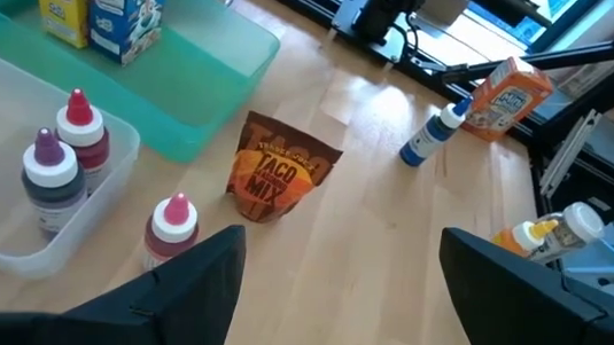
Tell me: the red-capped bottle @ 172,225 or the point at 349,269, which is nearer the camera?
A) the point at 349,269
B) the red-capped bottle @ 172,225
B) the red-capped bottle @ 172,225
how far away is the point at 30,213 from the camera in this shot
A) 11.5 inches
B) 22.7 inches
A) 11.5 inches
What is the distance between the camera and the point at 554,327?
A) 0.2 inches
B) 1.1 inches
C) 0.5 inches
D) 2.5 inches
D) 2.5 inches
